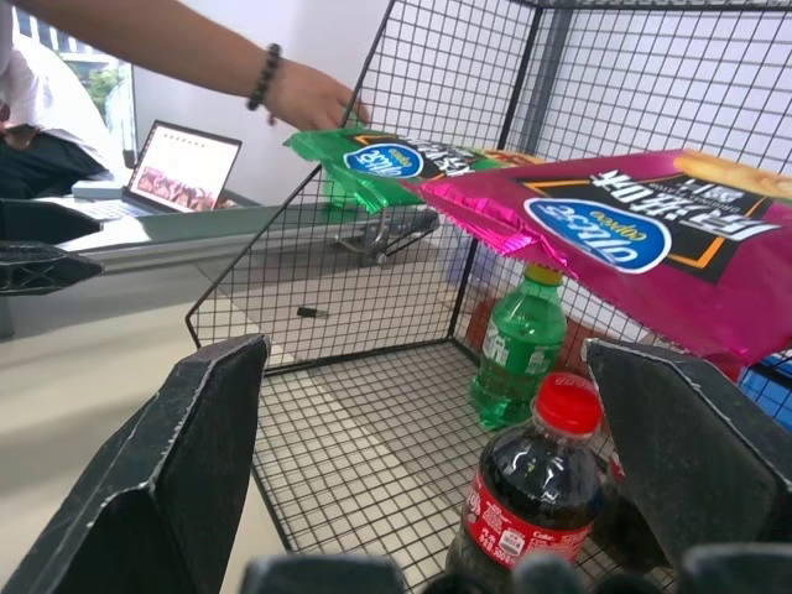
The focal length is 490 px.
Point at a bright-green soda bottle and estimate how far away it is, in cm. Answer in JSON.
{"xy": [526, 331], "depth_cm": 38.0}
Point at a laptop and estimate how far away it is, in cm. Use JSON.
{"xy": [182, 170], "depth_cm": 112.9}
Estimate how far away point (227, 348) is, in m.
0.085
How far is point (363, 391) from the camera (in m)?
0.452
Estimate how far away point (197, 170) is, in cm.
110.9
